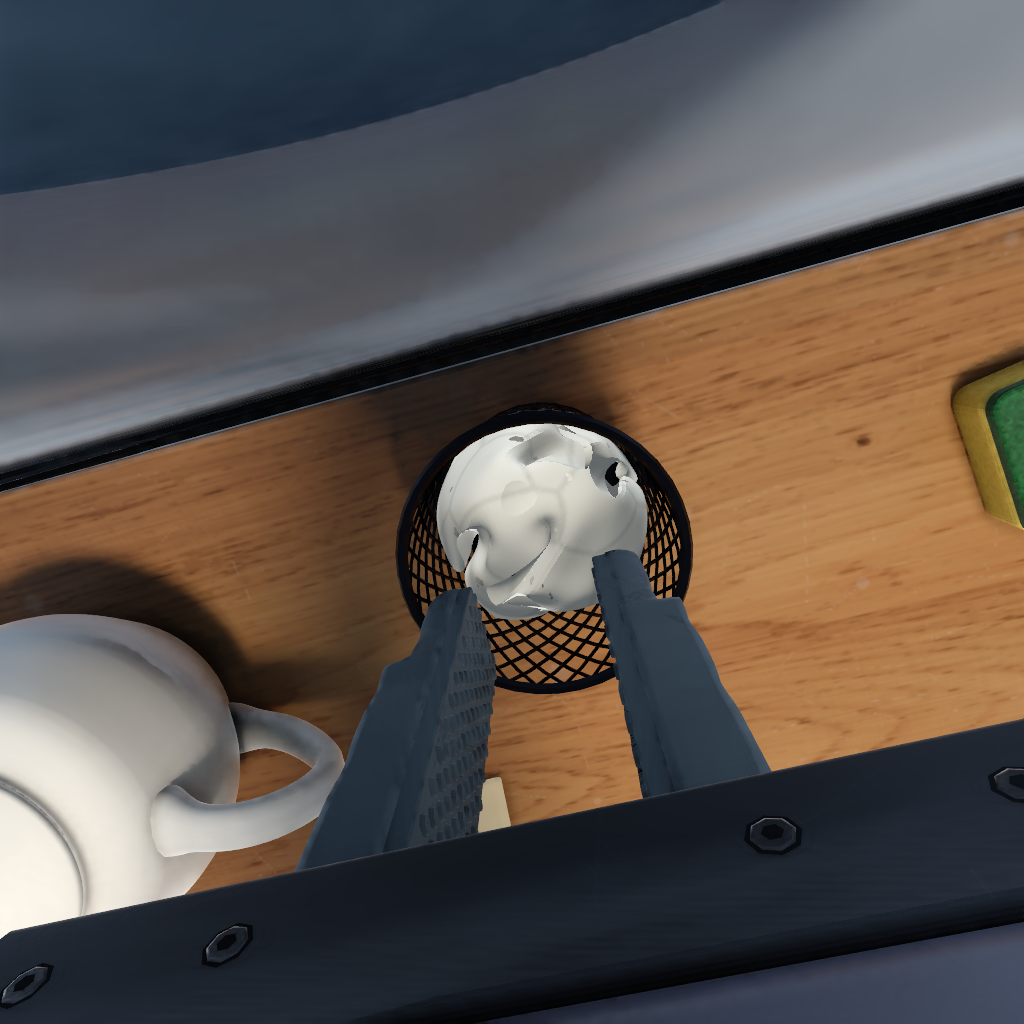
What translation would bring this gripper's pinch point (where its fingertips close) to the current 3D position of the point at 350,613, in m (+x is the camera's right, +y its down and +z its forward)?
(-0.085, 0.023, 0.165)

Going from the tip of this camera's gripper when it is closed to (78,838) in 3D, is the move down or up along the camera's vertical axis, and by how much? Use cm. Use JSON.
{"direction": "down", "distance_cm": 8.7}

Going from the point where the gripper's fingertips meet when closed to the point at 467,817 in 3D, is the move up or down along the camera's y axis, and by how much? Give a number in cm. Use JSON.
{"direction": "down", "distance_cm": 2.5}

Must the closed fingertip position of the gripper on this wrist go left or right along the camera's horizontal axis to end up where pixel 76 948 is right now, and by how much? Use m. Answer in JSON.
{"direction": "left", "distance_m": 0.051}

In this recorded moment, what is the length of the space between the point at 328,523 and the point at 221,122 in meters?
0.25

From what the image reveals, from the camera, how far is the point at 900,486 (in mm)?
325

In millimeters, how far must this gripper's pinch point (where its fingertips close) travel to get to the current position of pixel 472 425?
157

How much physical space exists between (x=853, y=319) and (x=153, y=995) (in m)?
0.33

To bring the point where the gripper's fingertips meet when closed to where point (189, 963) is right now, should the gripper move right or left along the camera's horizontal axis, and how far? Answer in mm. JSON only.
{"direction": "left", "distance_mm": 37}

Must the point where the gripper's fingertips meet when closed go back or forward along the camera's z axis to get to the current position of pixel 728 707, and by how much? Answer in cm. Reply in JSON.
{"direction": "back", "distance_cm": 8.3}

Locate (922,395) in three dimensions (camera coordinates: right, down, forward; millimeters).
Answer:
(178, -51, 315)

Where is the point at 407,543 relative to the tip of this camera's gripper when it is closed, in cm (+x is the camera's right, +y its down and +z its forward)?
(-4.1, -1.6, 5.0)

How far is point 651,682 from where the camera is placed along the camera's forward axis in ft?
0.37

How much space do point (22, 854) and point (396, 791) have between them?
8.45 inches

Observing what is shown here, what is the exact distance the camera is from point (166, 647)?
31.0 centimetres

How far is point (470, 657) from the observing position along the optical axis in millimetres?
156

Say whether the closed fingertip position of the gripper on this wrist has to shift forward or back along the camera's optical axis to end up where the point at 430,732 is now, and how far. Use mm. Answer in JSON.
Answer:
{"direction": "back", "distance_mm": 66}

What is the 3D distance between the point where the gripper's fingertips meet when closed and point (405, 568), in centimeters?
6.7

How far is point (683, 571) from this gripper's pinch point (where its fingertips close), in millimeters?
68

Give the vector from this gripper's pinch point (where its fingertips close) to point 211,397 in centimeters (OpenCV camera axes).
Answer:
(-9.2, -5.8, 2.0)
